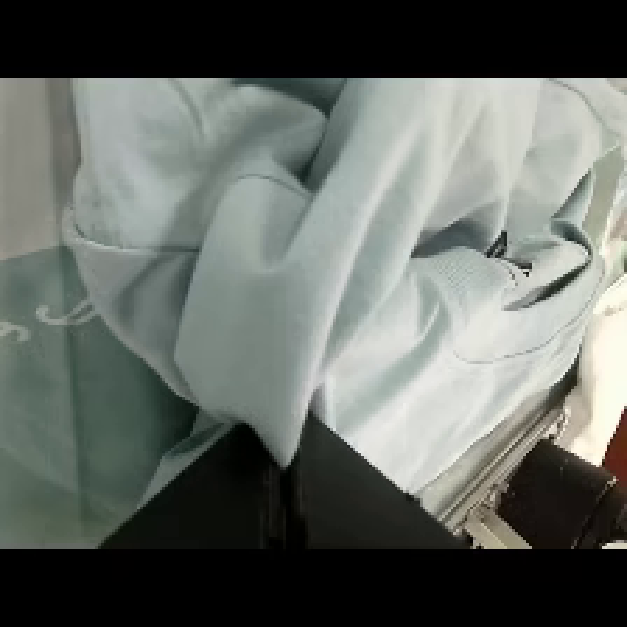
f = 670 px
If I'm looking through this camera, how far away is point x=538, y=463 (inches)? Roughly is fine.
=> 25 inches
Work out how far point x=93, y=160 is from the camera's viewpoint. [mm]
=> 153 millimetres
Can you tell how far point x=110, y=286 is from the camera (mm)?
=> 169 millimetres
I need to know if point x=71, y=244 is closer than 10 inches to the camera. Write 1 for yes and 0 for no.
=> 1
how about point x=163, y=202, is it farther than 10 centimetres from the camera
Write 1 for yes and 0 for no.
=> 1
